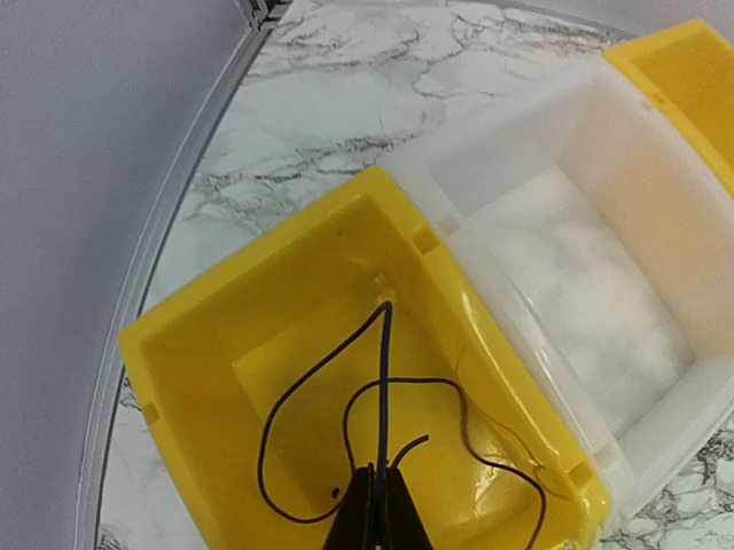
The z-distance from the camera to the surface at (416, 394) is 0.18 meters.
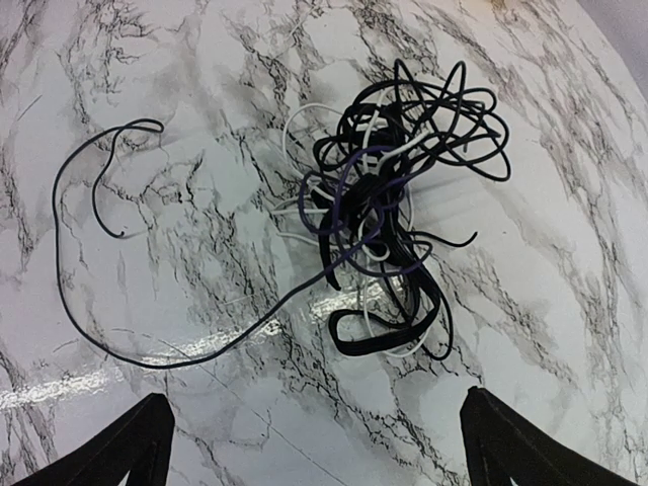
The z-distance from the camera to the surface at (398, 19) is 0.23 meters.
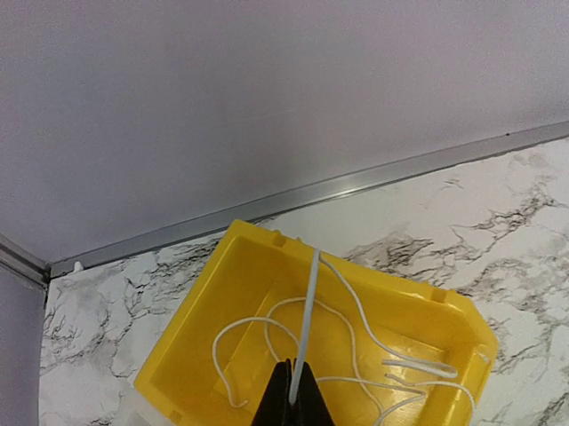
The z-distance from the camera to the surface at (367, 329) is 0.19 meters.
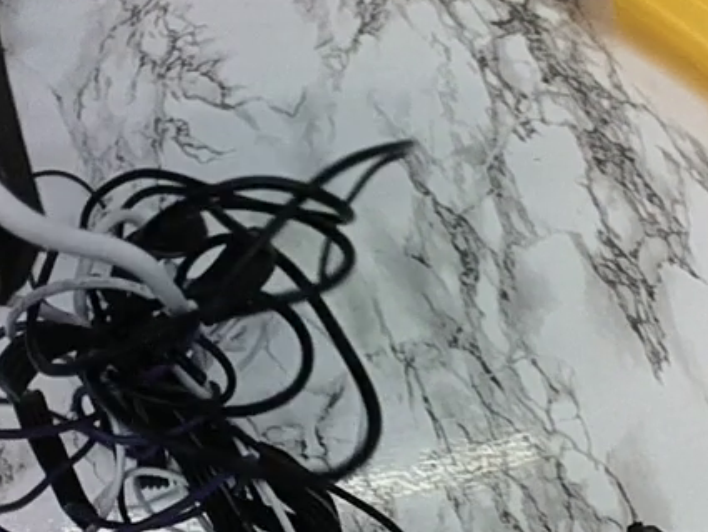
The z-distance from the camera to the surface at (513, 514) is 0.19 meters.
